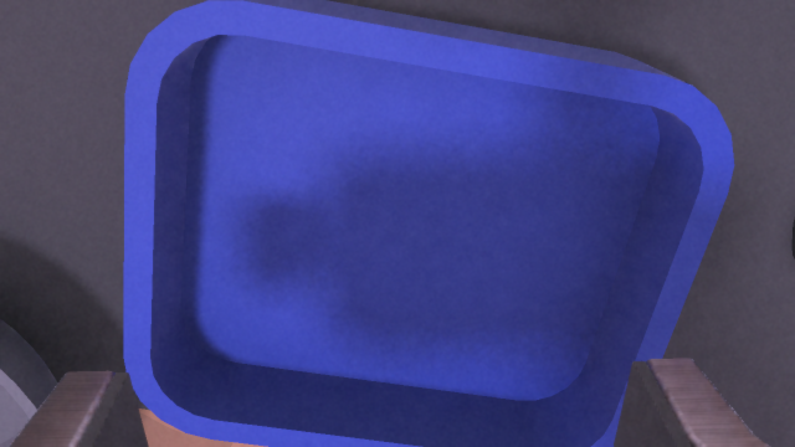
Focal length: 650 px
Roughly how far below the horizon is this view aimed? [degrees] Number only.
67
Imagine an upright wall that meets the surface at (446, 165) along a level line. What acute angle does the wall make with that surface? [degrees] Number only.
90
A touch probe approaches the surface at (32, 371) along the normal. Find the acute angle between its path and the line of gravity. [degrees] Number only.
71
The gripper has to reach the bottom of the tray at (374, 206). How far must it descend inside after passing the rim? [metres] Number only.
0.025
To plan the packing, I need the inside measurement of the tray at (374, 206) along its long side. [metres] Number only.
0.119
